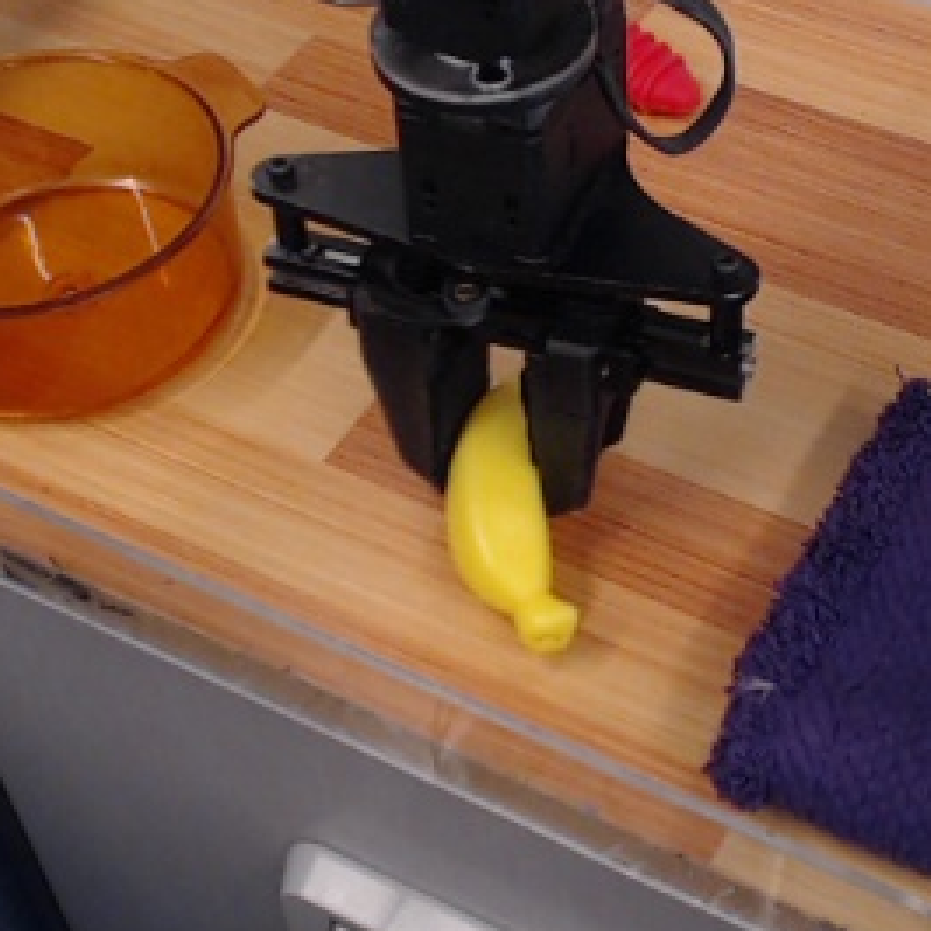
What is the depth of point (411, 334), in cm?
41.4
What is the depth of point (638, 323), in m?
0.410
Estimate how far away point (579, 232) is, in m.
0.403
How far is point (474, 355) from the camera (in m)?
0.447
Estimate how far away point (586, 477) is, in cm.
42.6
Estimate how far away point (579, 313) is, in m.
0.407
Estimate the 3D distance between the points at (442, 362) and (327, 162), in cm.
4.6
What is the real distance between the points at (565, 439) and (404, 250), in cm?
4.9
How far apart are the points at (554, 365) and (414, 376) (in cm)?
3.3
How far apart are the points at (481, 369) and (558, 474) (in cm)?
3.6
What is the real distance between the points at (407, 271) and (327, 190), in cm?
2.2
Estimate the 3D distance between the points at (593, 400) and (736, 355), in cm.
2.9
